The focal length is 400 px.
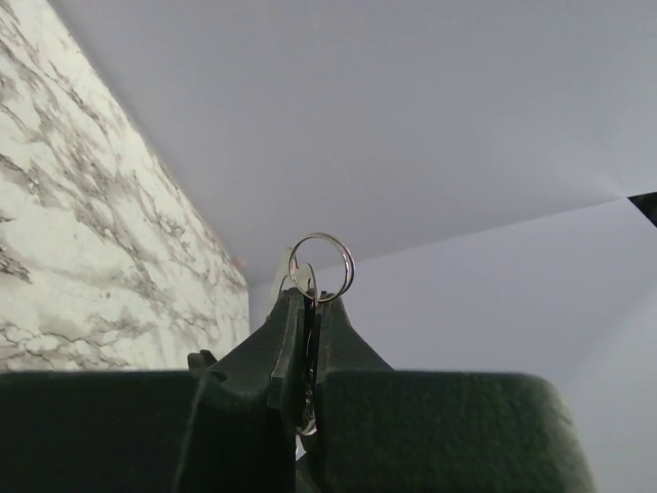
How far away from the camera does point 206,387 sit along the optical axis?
35 millimetres

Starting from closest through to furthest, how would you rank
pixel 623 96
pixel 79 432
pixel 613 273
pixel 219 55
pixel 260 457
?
1. pixel 79 432
2. pixel 260 457
3. pixel 219 55
4. pixel 623 96
5. pixel 613 273

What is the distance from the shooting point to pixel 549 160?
2.619 ft

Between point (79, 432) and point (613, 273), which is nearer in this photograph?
point (79, 432)

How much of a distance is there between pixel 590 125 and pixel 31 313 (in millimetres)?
886

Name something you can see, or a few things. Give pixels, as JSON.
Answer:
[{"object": "small metal split ring", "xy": [351, 271]}]

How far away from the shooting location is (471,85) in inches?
25.20

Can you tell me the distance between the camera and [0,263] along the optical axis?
1.078 feet

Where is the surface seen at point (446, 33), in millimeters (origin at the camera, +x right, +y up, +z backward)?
(163, 311, -568)

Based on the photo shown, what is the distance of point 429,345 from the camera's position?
0.84 metres

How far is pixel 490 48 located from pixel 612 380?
0.61 m

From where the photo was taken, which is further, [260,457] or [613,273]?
[613,273]

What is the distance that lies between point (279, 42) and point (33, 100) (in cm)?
30.6

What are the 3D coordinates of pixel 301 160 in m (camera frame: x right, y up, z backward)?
(-0.055, 0.163, -0.723)

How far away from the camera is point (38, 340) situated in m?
0.35

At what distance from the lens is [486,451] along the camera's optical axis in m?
0.03

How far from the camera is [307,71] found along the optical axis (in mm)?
591

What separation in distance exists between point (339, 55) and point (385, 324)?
1.819 feet
